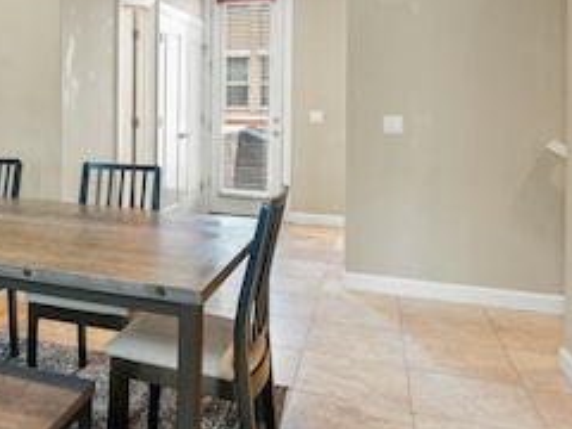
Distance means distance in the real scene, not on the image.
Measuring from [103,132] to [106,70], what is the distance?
18.5 inches

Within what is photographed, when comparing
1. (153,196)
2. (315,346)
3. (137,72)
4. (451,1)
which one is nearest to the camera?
(153,196)

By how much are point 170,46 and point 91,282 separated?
4403 mm

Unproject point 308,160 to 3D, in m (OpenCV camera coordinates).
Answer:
(0.17, -0.60, 6.72)

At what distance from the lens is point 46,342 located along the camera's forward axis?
3135 millimetres

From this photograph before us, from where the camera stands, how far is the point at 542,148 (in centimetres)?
433

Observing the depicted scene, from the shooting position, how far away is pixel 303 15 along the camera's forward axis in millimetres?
6442

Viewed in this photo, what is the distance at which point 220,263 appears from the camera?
1.88 meters

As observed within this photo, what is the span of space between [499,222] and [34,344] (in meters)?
3.06

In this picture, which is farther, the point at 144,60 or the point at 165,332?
the point at 144,60

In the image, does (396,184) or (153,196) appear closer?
(153,196)

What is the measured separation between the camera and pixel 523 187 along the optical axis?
4.40 meters

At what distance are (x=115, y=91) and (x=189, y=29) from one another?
2024 mm

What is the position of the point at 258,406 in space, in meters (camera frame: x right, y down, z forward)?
(-0.15, 0.72, 2.54)

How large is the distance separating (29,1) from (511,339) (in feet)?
11.1

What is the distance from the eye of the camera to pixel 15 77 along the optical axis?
3465mm

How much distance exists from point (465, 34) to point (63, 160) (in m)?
2.74

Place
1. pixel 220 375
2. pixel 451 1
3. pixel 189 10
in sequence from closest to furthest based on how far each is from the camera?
pixel 220 375
pixel 451 1
pixel 189 10

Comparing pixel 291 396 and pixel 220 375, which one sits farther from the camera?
pixel 291 396

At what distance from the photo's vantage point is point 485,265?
178 inches

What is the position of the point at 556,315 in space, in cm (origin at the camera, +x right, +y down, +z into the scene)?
(150, 54, 445)

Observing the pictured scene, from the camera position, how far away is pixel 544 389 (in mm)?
3381

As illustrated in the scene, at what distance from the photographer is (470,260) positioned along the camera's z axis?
4.52 meters
